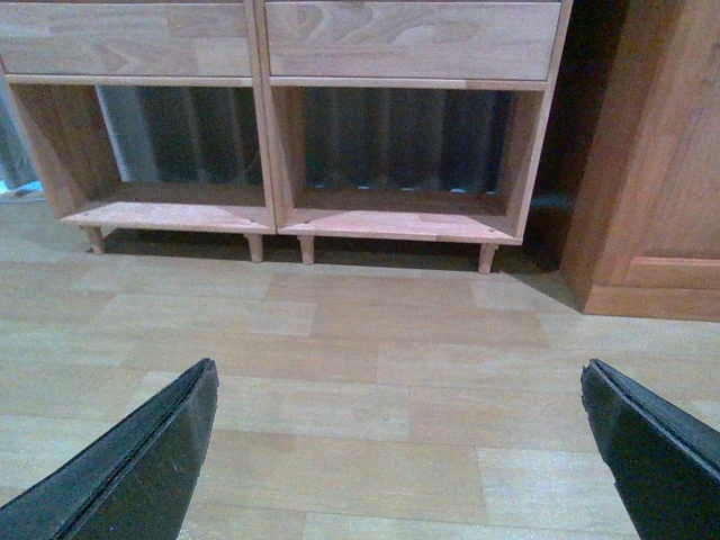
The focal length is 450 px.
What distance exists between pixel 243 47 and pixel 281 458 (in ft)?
2.555

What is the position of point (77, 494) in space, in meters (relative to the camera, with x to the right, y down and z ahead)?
(-0.040, 0.031, 0.063)

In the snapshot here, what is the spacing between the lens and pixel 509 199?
43.69 inches

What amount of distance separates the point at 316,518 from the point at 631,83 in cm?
91.1

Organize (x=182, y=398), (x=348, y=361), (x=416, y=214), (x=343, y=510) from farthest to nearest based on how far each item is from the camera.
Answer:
(x=416, y=214)
(x=348, y=361)
(x=343, y=510)
(x=182, y=398)

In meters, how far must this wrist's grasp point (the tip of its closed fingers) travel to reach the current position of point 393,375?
0.778

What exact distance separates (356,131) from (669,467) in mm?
1278

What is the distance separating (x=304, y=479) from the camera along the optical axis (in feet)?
2.189

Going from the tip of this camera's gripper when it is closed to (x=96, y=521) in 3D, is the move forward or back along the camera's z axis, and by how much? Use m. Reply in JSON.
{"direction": "back", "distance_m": 0.038}

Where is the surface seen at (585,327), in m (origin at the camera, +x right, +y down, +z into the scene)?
(0.491, 0.115, 0.972)

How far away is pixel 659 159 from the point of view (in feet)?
2.691

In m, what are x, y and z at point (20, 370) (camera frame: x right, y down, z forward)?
(-0.662, 0.186, 0.865)

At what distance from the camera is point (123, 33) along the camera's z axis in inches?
35.23

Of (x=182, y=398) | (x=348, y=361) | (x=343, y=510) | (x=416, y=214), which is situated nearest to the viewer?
(x=182, y=398)

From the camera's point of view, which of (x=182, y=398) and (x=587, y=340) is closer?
(x=182, y=398)

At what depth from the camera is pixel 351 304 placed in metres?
1.042

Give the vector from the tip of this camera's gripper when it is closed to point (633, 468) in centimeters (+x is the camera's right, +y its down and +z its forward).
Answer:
(4.4, 1.4, -1.6)

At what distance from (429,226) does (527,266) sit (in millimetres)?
276

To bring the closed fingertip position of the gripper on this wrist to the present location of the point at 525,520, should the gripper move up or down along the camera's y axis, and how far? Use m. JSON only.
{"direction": "down", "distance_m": 0.316}

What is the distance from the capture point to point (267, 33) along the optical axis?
877mm

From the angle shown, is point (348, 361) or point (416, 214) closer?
point (348, 361)

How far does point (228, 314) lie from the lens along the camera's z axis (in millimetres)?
1012

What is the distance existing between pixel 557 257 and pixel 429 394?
1.798 ft

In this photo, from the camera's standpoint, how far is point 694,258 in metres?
0.912

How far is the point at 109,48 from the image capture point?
2.995 ft

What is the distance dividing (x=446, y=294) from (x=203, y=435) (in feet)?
3.306
